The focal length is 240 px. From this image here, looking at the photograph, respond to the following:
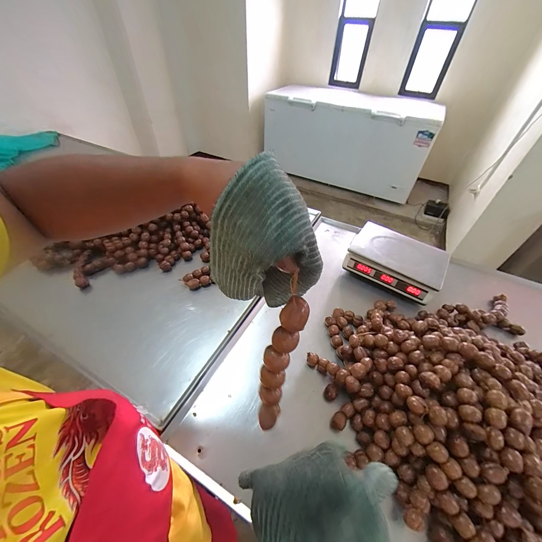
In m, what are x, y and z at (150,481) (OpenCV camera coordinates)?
(-0.165, 0.288, 0.333)

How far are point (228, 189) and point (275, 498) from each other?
0.342m

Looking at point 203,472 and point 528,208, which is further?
point 528,208

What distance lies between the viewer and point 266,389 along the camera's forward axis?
0.335m

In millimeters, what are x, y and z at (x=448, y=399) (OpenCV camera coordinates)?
(387, 281, 529)

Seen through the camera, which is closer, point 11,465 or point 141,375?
point 11,465

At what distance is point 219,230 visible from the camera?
0.282m

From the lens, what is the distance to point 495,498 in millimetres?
436

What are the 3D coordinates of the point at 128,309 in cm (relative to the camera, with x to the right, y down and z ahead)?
(-49.2, 13.1, 83.6)

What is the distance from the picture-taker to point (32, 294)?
32.18 inches

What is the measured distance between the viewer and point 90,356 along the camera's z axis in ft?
2.245

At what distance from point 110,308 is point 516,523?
1.122 meters

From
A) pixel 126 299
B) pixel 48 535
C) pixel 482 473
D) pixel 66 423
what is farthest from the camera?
pixel 126 299

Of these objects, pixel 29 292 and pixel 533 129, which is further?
pixel 533 129

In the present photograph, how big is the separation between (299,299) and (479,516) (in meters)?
0.584

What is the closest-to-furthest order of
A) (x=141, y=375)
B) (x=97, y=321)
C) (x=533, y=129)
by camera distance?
(x=141, y=375)
(x=97, y=321)
(x=533, y=129)

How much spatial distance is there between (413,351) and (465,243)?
190.1 cm

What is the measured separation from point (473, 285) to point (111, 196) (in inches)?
47.60

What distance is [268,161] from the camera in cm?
24.7

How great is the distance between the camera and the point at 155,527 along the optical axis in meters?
0.313

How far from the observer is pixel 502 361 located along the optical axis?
572 mm

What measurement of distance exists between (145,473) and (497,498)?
59.9 cm

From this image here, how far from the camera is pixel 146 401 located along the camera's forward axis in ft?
2.012
